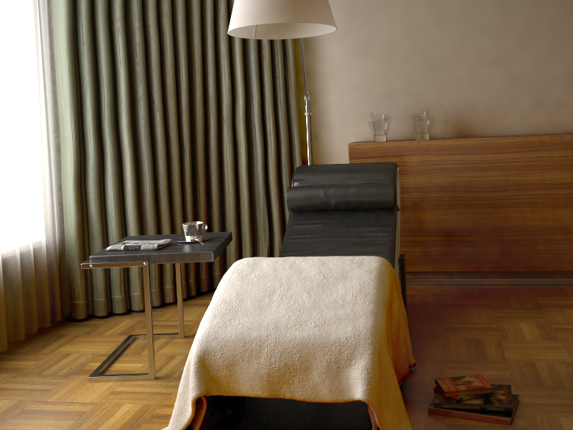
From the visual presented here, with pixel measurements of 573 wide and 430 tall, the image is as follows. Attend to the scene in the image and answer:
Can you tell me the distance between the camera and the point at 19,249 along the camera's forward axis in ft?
10.7

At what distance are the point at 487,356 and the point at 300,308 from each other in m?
1.06

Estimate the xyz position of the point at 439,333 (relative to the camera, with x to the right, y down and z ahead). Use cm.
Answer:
(73, 56, 314)

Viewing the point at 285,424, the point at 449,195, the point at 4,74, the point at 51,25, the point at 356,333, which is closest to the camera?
the point at 356,333

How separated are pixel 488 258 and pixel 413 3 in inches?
69.1

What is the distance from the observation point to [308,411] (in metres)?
2.39

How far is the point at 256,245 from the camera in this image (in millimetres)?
4272

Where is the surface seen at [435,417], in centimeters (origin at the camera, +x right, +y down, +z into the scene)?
(51, 69, 228)

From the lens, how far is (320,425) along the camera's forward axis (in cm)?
228

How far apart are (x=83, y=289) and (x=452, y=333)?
1983mm

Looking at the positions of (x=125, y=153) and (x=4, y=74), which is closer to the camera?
(x=4, y=74)

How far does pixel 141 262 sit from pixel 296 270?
709 millimetres

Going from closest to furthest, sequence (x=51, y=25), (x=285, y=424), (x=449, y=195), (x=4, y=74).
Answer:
(x=285, y=424)
(x=4, y=74)
(x=51, y=25)
(x=449, y=195)

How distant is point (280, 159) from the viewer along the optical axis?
4273 mm

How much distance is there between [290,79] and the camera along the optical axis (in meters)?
4.26

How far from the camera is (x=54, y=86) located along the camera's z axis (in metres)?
3.57

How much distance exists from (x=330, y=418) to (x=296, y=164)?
2.25 meters

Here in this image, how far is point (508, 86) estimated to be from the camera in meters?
4.18

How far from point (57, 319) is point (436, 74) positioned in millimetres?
2760

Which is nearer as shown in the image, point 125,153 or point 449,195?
point 125,153

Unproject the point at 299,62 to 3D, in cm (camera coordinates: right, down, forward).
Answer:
(9, -106, 446)

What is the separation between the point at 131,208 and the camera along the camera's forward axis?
373 cm

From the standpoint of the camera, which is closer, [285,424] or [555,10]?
[285,424]
